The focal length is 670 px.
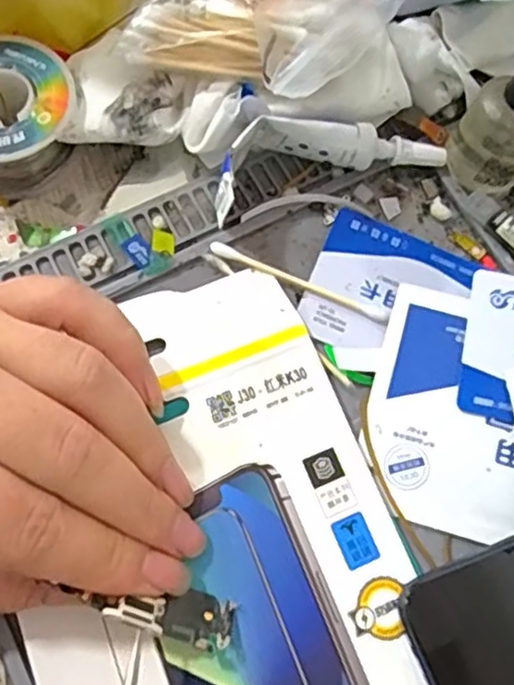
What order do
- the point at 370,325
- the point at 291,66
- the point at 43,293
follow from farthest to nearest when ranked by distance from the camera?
1. the point at 370,325
2. the point at 291,66
3. the point at 43,293

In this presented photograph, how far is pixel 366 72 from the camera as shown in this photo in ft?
0.855

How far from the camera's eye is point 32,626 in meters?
0.214

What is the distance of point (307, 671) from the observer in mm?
216

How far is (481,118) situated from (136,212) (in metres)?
0.135

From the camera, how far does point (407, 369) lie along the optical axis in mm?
245

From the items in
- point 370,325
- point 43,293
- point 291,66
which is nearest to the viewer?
point 43,293

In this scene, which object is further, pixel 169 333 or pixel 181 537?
pixel 169 333

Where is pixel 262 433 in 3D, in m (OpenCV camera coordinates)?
(0.002, 0.030, 0.235)

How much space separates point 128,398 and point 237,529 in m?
0.061

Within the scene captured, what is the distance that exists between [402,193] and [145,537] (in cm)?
16.4

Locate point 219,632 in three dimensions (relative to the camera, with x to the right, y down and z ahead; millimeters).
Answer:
(-11, 87, 212)

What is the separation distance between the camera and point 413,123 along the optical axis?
0.893 feet

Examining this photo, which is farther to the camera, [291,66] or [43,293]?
[291,66]

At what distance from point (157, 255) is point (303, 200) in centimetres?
6.1

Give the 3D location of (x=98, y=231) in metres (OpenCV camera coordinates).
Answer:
(-0.061, -0.043, 0.255)

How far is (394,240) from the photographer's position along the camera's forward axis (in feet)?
0.853

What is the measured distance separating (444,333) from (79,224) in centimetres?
14.5

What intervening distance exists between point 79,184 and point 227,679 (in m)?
0.185

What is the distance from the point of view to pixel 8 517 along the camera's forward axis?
0.174 m

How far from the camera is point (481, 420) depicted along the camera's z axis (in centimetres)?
24.0

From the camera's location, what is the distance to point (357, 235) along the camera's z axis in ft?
0.850

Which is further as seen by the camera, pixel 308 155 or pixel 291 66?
pixel 308 155
